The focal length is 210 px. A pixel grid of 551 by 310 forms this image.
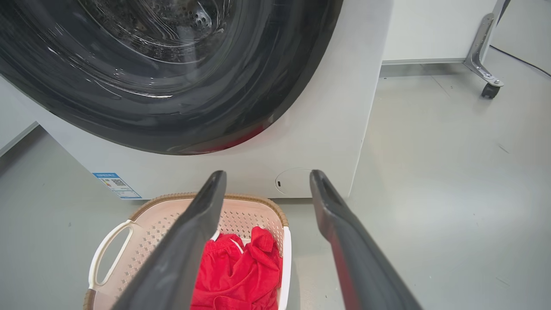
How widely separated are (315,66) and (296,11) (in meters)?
0.057

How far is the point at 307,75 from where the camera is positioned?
0.244 m

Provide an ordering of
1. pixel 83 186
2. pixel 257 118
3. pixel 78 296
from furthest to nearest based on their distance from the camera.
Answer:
1. pixel 83 186
2. pixel 78 296
3. pixel 257 118

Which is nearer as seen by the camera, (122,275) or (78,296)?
(122,275)

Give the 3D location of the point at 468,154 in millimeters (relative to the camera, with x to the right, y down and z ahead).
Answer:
(534, -54, 574)

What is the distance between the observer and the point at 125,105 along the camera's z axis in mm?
314

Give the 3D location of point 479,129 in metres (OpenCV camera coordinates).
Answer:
(0.631, -0.139, 0.637)

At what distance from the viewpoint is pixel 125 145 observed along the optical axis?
34.3 centimetres

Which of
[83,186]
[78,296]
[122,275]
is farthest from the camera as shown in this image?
[83,186]

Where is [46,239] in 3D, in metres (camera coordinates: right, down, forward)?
(-0.636, 0.180, 0.541)

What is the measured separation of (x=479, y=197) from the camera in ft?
1.586

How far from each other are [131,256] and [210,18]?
40.9 centimetres

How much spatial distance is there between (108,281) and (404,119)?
0.885 metres

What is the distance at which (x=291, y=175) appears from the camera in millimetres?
413

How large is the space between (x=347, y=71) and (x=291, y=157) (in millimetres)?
164

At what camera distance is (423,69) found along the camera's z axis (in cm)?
93.7

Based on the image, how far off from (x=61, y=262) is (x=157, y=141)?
469 mm

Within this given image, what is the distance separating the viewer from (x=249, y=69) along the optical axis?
0.256m

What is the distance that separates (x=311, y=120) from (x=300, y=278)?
1.002ft

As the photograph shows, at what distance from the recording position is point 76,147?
408mm

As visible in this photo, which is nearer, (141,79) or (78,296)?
(141,79)

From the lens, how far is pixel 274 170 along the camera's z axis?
40.7cm

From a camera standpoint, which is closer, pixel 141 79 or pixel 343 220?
pixel 343 220
